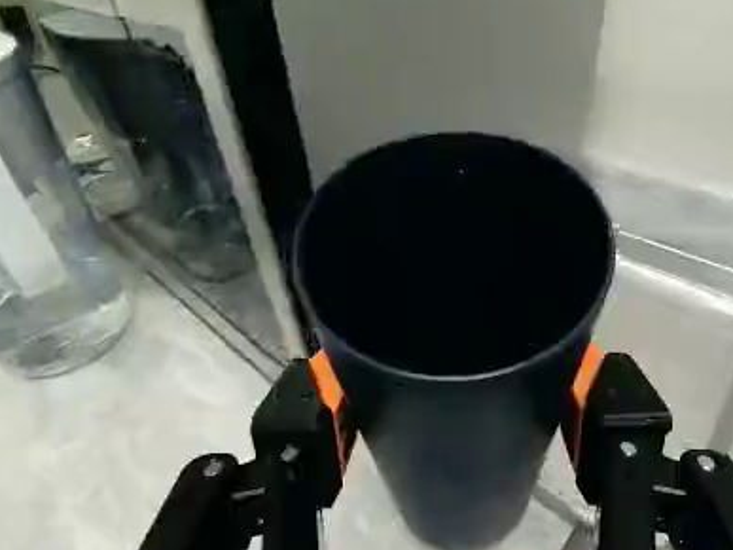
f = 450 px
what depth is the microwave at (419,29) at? 24.3 centimetres
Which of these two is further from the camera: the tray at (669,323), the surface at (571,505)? the tray at (669,323)
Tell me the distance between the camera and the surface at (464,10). 26.1 centimetres
